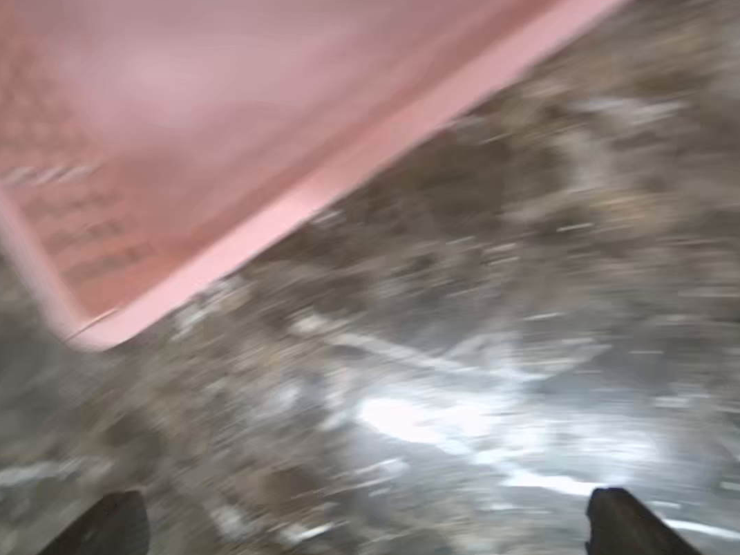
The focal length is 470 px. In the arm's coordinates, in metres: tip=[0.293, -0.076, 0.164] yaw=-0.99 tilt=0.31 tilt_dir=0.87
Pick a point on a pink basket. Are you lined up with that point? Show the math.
Pink basket: pixel (168, 26)
Spot straight below the gripper: (390, 296)
Gap right in the image ~ -0.115 m
Gap up in the image ~ 0.131 m
Image right, in the arm's axes = (cos(yaw), sin(yaw)) = (cos(-0.99), sin(-0.99)) = (0.549, -0.836)
Image up, in the arm's axes = (-sin(yaw), cos(yaw)) = (0.836, 0.549)
Move = gap right * image right + gap up * image up = -0.115 * (0.549, -0.836) + 0.131 * (0.836, 0.549) = (0.046, 0.168) m
New position = tip + move = (0.293, -0.076) + (0.046, 0.168) = (0.339, 0.092) m
Length of the move = sqrt(0.046**2 + 0.168**2) = 0.174 m
Lined up (within 0.02 m)? 0.174 >= 0.02, so no
